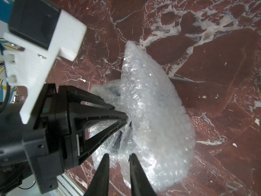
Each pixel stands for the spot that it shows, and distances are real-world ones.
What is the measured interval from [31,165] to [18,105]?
0.060 m

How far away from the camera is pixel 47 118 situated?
8.5cm

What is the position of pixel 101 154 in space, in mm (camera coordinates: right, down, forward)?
(-45, 81, 166)

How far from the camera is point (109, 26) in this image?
241 mm

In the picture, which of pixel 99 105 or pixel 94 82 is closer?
pixel 99 105

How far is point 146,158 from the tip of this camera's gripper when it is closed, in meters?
0.041

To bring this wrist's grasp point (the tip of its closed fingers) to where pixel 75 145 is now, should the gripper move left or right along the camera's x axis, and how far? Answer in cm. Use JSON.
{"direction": "left", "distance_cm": 4.3}

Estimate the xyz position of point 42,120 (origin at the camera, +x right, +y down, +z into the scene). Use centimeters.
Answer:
(-7.3, 1.7, 8.4)

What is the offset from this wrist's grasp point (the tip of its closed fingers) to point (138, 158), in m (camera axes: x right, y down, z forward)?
(0.019, 0.015, 0.033)

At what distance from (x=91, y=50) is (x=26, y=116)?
22.5 centimetres

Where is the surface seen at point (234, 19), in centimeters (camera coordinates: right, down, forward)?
(14.3, -10.1, 16.7)

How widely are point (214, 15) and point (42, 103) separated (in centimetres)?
25.2

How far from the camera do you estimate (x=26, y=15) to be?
0.066 meters

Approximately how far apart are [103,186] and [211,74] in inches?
7.90

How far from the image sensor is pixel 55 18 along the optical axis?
2.89 inches

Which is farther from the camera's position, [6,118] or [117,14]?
[117,14]

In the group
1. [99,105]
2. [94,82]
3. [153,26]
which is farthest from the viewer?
[94,82]

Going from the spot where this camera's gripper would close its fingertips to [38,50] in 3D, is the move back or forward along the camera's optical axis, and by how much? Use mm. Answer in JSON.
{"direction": "back", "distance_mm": 20}

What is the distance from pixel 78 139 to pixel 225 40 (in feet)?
0.754

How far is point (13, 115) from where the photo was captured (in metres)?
0.090

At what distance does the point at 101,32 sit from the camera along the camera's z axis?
0.252 metres

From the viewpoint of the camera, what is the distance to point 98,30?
254 millimetres

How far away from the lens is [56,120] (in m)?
0.087

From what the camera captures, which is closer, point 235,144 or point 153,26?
point 235,144

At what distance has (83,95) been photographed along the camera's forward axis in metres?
0.140

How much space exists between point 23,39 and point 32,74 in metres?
0.026

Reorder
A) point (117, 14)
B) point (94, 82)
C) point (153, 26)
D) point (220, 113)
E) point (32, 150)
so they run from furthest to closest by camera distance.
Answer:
point (94, 82) > point (117, 14) > point (153, 26) > point (220, 113) > point (32, 150)
